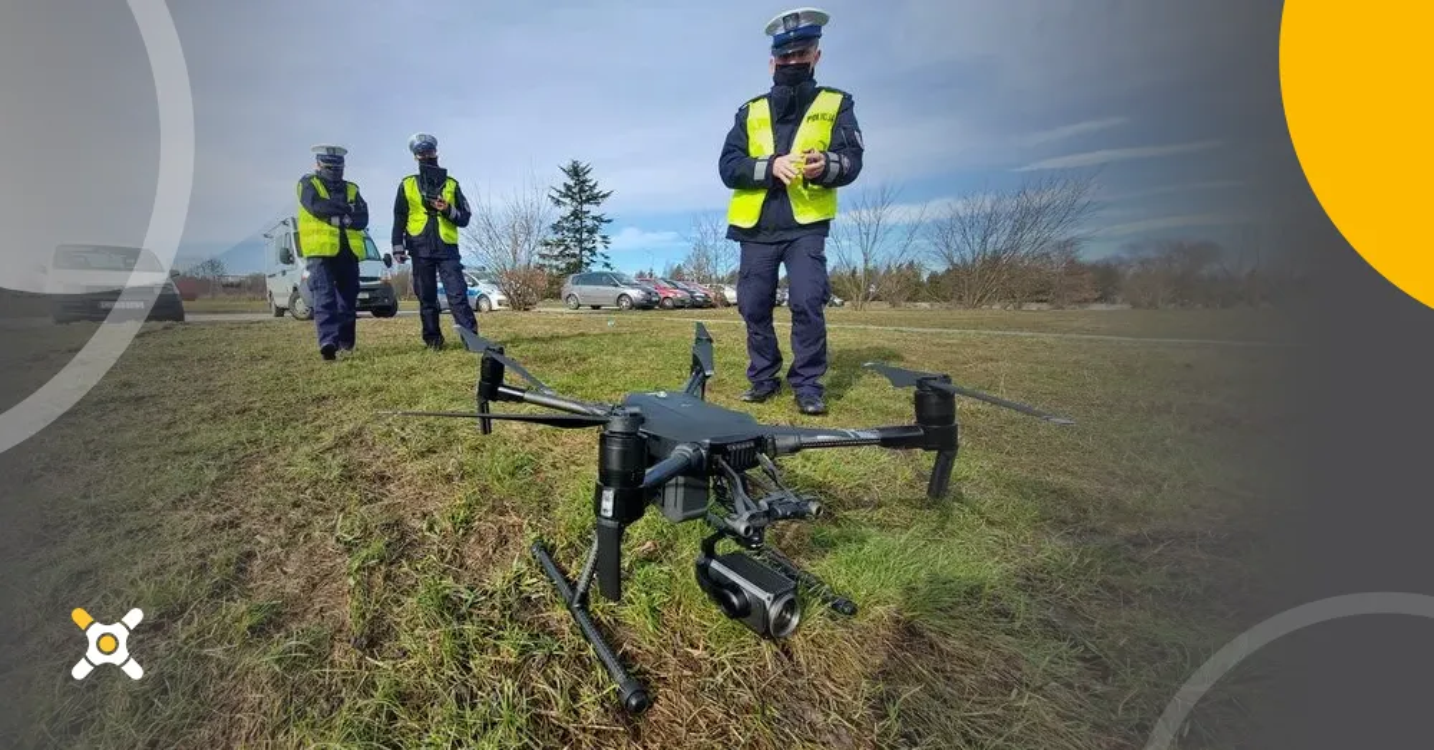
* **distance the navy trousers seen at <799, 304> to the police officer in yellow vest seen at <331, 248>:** 3.70 metres
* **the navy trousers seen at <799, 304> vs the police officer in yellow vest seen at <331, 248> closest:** The navy trousers
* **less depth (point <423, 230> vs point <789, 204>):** Point <789, 204>
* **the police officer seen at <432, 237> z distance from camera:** 4.77 metres
